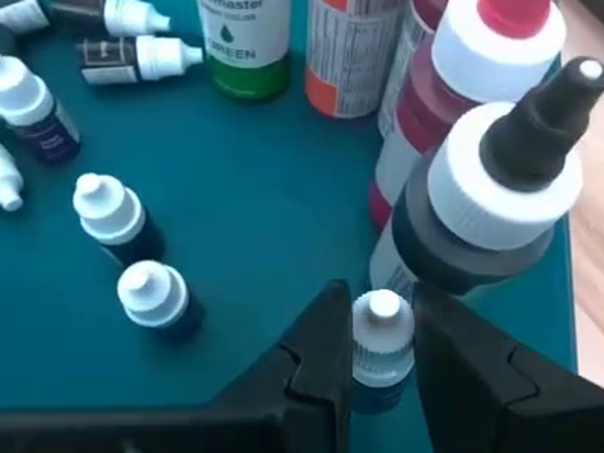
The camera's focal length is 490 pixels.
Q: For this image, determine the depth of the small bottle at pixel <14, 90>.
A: 15.7 cm
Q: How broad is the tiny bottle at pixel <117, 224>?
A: 1.7 cm
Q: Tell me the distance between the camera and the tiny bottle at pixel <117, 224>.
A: 14.5 cm
